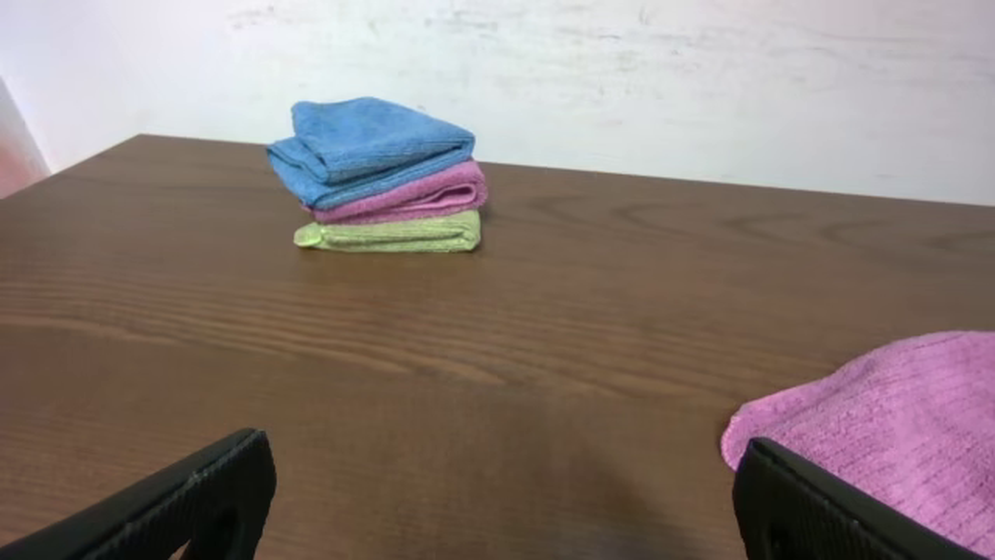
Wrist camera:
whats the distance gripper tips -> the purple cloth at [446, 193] roughly 373 millimeters
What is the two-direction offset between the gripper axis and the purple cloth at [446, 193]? left: 49 millimeters, then down: 56 millimeters
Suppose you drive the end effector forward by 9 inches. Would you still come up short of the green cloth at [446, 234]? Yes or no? yes
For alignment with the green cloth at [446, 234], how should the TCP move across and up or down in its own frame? left: 47 millimeters, then down: 82 millimeters
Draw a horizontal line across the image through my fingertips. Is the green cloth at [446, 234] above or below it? above
